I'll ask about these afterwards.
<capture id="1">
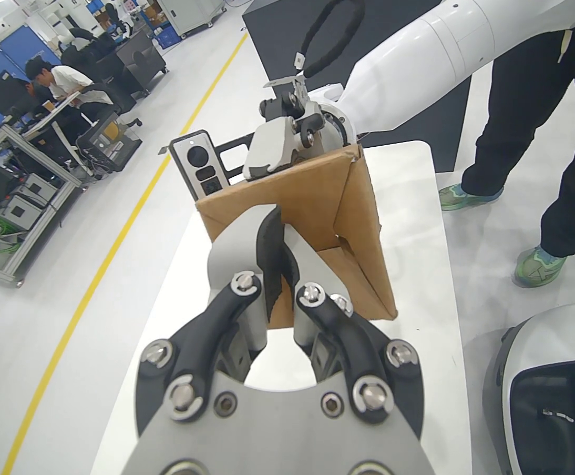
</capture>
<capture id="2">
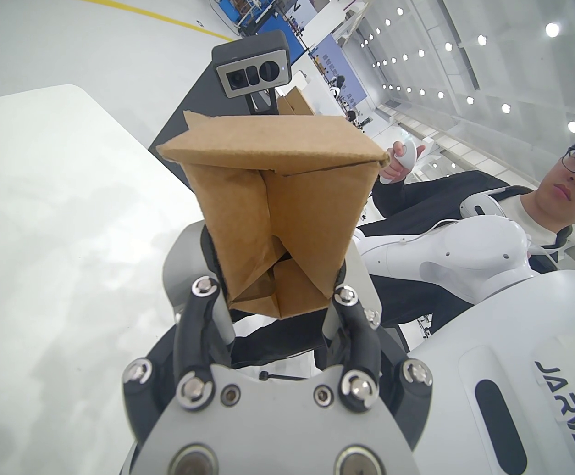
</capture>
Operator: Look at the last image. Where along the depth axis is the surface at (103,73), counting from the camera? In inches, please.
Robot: around 56.6 in
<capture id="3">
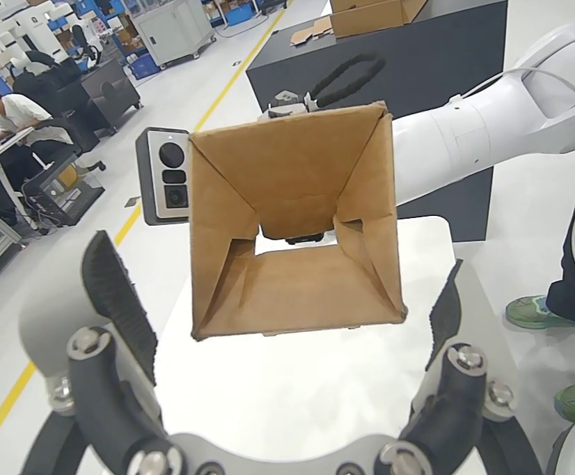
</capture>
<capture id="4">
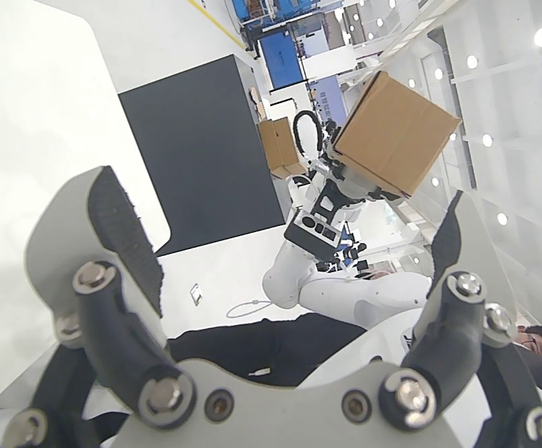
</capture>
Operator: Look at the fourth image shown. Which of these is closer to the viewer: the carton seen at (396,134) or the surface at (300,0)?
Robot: the carton seen at (396,134)
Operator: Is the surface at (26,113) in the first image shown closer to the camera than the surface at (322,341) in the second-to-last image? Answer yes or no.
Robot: no
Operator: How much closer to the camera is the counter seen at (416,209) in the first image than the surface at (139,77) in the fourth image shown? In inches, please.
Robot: 72.4 in
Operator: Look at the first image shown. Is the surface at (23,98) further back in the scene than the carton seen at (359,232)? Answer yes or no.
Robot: yes
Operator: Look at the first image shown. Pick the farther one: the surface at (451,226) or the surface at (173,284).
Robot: the surface at (451,226)
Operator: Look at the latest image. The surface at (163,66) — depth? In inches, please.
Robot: around 106.1 in
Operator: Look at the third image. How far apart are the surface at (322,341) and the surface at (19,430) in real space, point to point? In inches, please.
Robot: around 69.2 in
